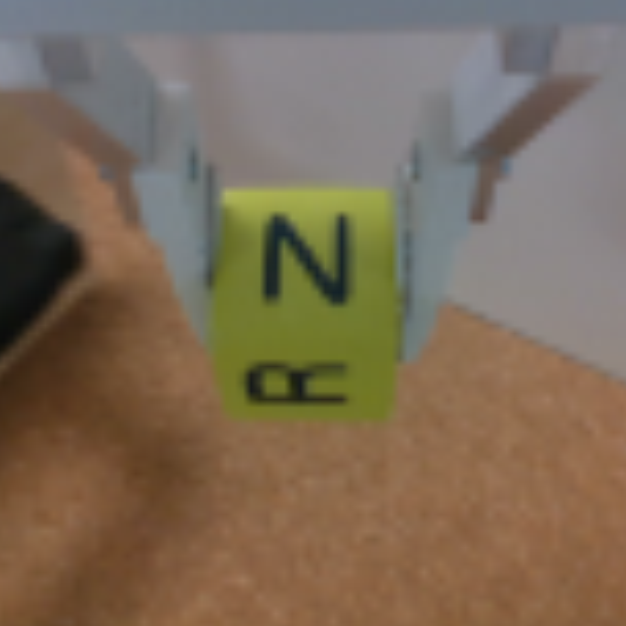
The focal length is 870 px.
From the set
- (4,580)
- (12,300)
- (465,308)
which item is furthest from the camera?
(465,308)

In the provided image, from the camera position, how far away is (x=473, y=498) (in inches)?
15.79

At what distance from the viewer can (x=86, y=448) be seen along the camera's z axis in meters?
0.409

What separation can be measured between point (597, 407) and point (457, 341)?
0.076m

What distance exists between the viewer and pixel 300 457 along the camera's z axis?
412 millimetres

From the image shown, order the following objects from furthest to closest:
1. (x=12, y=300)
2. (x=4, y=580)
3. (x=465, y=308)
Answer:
1. (x=465, y=308)
2. (x=4, y=580)
3. (x=12, y=300)

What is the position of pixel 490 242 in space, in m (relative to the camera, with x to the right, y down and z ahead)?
(0.084, -0.033, 0.411)

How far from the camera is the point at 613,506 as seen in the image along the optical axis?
40.2cm

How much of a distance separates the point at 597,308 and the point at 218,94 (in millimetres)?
217

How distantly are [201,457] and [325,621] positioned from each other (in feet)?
0.309

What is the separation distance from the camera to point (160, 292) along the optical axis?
462mm

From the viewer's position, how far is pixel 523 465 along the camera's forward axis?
0.409m

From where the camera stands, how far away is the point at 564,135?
0.344 meters

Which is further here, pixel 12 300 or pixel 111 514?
pixel 111 514

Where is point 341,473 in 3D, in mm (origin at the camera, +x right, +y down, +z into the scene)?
(14, 76, 407)

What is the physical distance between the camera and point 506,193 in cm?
38.1

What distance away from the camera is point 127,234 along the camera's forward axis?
48.5 cm

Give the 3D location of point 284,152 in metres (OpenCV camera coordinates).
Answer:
(-0.015, -0.084, 0.451)

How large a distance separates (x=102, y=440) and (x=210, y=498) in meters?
0.059

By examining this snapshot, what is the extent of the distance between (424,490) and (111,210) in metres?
0.237

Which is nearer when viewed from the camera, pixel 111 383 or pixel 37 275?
pixel 37 275

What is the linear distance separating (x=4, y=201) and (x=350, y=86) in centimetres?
16.4

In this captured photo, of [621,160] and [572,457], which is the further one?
[572,457]
